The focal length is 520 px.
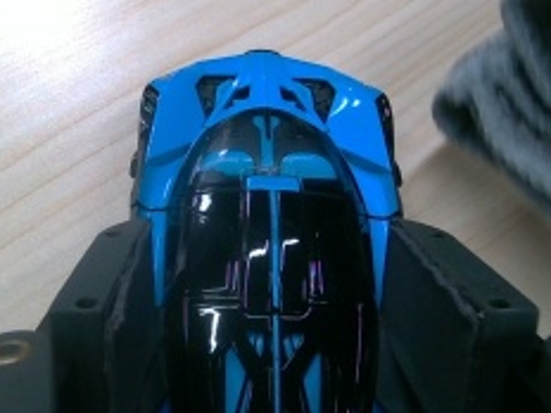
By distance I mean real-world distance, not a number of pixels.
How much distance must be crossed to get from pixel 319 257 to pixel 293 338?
1.5 cm

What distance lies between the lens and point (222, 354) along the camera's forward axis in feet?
0.268

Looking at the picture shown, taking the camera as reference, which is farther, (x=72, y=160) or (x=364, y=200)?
(x=72, y=160)

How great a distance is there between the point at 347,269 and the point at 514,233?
0.084 metres

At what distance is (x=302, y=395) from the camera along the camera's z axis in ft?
0.264

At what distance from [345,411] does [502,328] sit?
2.8 centimetres

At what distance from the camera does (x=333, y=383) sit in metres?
0.083

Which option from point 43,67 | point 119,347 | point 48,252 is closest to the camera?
point 119,347

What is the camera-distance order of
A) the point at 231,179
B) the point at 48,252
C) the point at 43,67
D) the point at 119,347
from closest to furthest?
the point at 119,347, the point at 231,179, the point at 48,252, the point at 43,67

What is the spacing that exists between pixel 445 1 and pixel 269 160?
142mm

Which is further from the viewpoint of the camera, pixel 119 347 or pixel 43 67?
pixel 43 67

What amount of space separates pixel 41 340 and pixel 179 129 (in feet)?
0.218

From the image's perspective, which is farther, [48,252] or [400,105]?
[400,105]

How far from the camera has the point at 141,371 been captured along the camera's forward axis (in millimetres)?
78

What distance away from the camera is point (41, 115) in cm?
15.6

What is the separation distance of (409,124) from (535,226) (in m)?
0.048

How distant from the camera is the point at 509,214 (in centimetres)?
15.9

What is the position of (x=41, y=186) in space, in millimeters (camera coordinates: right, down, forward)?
(-68, -6, 143)

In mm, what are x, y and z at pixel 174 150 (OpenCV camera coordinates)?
(-23, -12, 114)

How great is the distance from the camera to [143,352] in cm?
7.9

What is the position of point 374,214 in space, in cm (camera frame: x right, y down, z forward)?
(2.0, 0.2, 10.7)

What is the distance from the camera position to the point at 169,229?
10.0 cm

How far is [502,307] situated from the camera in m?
0.070
